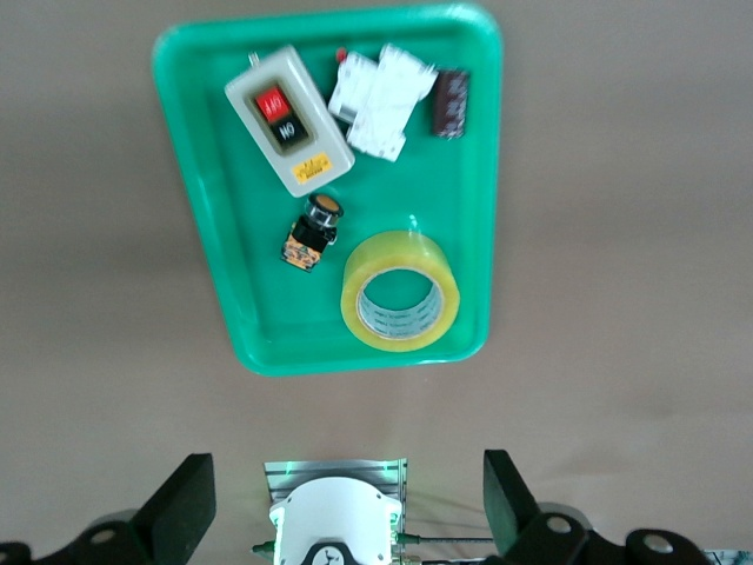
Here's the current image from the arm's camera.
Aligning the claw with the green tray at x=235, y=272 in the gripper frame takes 130 mm to the left and 52 mm up.
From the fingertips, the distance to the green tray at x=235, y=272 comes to 315 mm.
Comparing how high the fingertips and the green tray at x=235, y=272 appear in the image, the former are lower.
